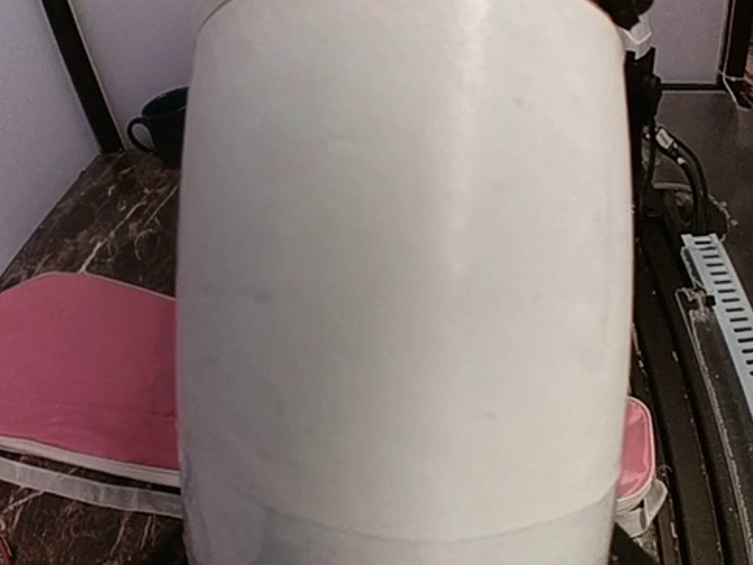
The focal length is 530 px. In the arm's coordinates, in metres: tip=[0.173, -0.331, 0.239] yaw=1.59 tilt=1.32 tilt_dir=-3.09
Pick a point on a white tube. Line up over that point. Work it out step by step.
White tube: pixel (404, 250)
Spot straight below the gripper: (392, 524)
Error right in the picture: about 0.010 m
Error up in the picture: about -0.005 m, ignoring height (the point only appears above the landing spot because of the viewpoint)
Picture right, in the arm's axes = (cos(yaw), sin(yaw)) = (cos(1.59), sin(1.59)) = (-0.019, 1.000)
Picture up, in the arm's axes = (-sin(yaw), cos(yaw)) = (-1.000, -0.019)
Move = error right * picture right + error up * picture up = 0.010 * (-0.019, 1.000) + (-0.005) * (-1.000, -0.019) = (0.005, 0.010) m
New position = tip + move = (0.173, -0.331) + (0.005, 0.010) = (0.178, -0.321) m
Distance to move = sqrt(0.005^2 + 0.010^2) = 0.011 m
Lined up already (within 0.02 m)? 0.011 < 0.02, so yes
